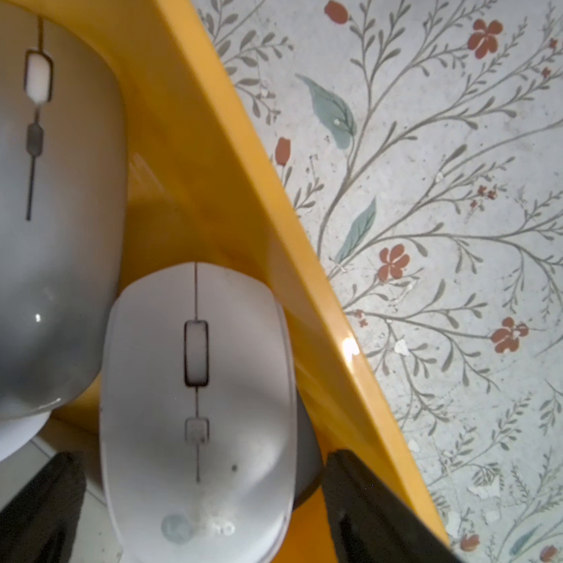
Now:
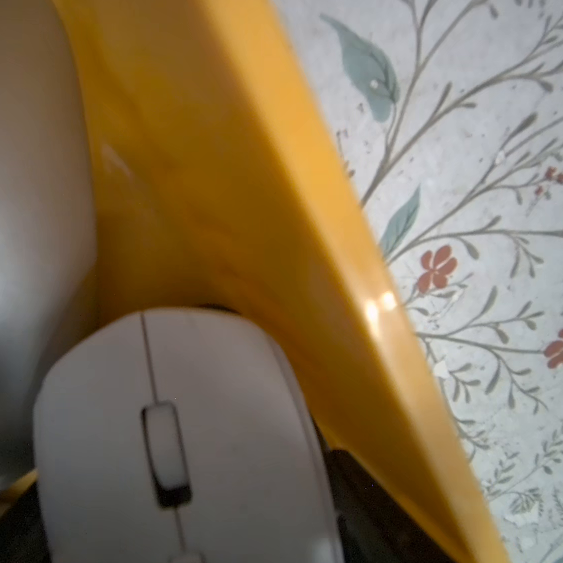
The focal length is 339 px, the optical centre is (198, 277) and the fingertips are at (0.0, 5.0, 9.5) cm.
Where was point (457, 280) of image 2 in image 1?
[411, 273]
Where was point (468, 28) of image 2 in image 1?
[407, 83]
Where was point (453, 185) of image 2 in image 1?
[402, 197]
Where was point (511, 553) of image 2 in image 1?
[477, 525]
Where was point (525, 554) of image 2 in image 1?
[490, 527]
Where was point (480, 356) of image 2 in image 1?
[435, 338]
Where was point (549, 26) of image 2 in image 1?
[470, 82]
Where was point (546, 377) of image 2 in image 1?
[495, 360]
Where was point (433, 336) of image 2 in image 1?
[393, 318]
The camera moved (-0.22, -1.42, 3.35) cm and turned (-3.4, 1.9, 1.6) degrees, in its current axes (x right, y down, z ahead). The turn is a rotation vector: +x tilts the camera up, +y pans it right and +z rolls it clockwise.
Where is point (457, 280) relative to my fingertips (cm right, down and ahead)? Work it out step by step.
In image 1: (411, 273)
Lens distortion: small
Corrected for the turn = (411, 273) rotated by (3.4, -1.9, -1.6) degrees = (396, 247)
Shift in x = 396 - 457 = -61 px
Pixels from centre = 396 - 198 = 198 px
Depth = (focal length · move right - pixels from centre · move ahead) / shift = (339 · (-0.22) - 198 · 3.35) / (-61) = (-74.58 - 663.3) / (-61) = -737.88 / (-61) = 12.1 cm
Right of the camera = (x - centre x) · depth / focal length = (457 - 198) · 12.1 / 339 = 9.2 cm
Down from the camera = (y - centre y) · depth / focal length = (280 - 277) · 12.1 / 339 = 0.1 cm
Offset = (right, down, depth) - fingertips = (9.2, 0.1, 12.1) - (0.0, 5.0, 9.5) = (9.2, -4.9, 2.6) cm
Is that point where the fingertips would close? no
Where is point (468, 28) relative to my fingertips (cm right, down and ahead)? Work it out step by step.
In image 1: (407, 83)
Lens distortion: small
Corrected for the turn = (407, 83) rotated by (3.4, -1.9, -1.6) degrees = (393, 54)
Shift in x = 393 - 468 = -75 px
Pixels from centre = 393 - 198 = 195 px
Depth = (focal length · move right - pixels from centre · move ahead) / shift = (339 · (-0.22) - 195 · 3.35) / (-75) = (-74.58 - 653.25) / (-75) = -727.83 / (-75) = 9.7 cm
Right of the camera ≈ 7.8 cm
Down from the camera ≈ -6.7 cm
Offset = (right, down, depth) - fingertips = (7.8, -6.7, 9.7) - (0.0, 5.0, 9.5) = (7.8, -11.7, 0.2) cm
Is that point where the fingertips would close? no
